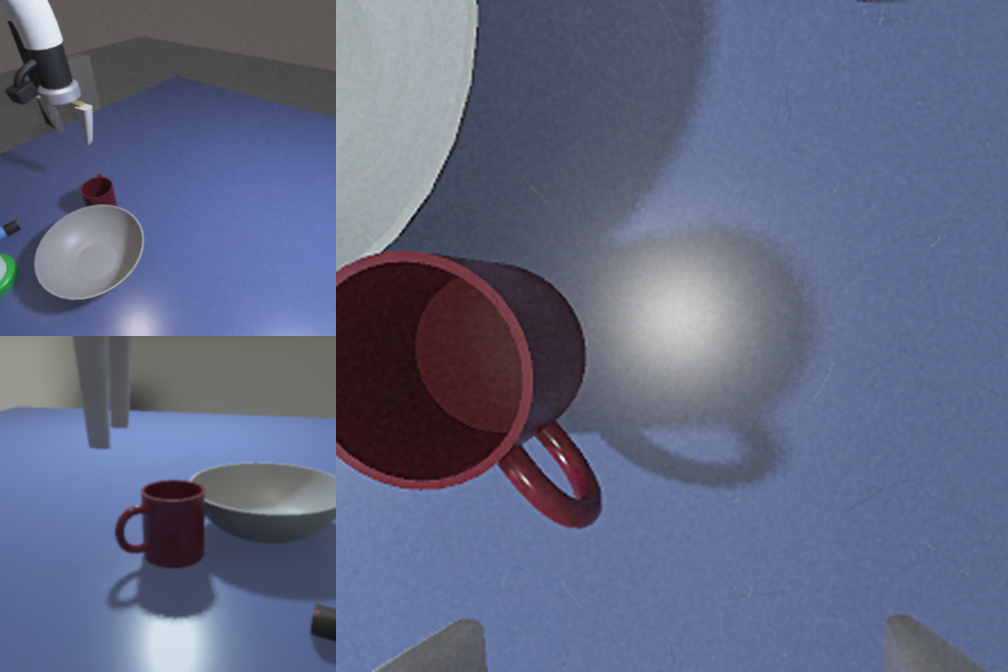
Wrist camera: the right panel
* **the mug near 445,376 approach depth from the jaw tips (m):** 0.15
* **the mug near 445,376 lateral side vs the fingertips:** left
